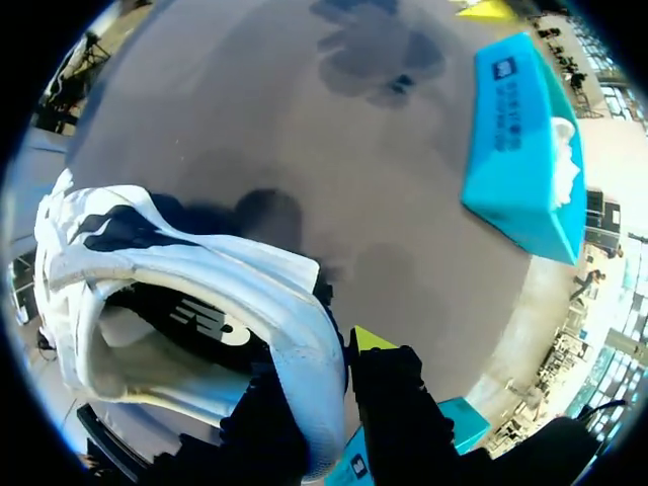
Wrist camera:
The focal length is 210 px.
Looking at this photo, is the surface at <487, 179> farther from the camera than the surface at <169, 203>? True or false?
true
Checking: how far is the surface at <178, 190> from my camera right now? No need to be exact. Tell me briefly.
Its depth is about 170 millimetres.
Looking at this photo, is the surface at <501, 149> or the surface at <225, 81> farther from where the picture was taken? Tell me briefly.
Farther: the surface at <501, 149>
